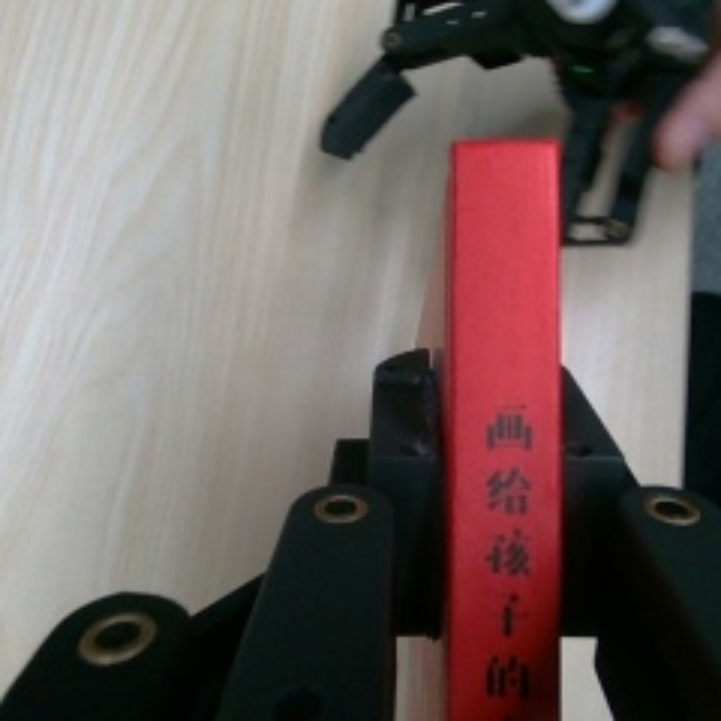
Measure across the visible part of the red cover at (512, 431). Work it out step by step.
True span ≈ 1.3 cm
Endpoints: (446, 431), (560, 431)
Span in pixels = 560 − 446 = 114 px
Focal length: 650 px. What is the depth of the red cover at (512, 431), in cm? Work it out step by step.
Distance from the camera = focal length × true span / span in pixels = 650 × 1.3 / 114 = 7.4 cm
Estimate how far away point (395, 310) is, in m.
0.283
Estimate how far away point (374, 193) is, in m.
0.295
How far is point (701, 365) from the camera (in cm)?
40.1
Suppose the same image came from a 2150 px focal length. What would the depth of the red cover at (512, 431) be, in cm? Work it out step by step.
Distance from the camera = focal length × true span / span in pixels = 2150 × 1.3 / 114 = 24.5 cm
